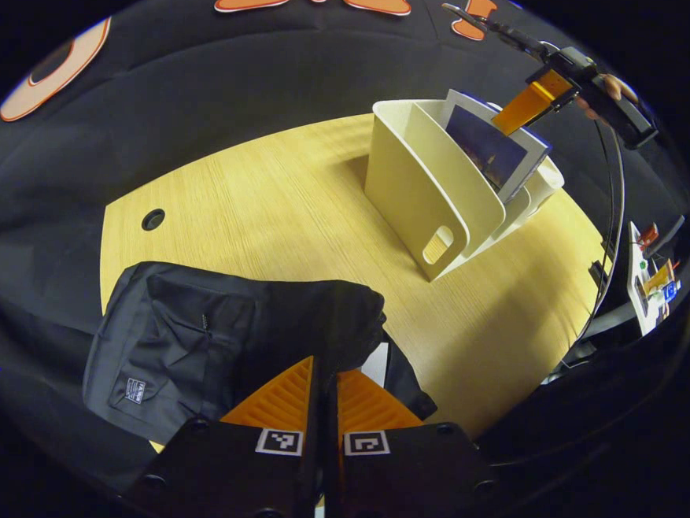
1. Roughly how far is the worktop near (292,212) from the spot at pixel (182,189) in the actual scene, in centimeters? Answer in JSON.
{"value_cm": 27.0}
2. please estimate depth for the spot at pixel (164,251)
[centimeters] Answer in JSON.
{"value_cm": 37.0}
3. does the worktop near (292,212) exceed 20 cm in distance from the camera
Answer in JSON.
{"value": true}
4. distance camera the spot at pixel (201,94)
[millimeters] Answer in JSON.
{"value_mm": 318}
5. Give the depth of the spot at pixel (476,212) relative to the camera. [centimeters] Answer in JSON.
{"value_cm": 32.2}
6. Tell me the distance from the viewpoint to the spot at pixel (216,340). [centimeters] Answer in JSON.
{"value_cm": 27.2}
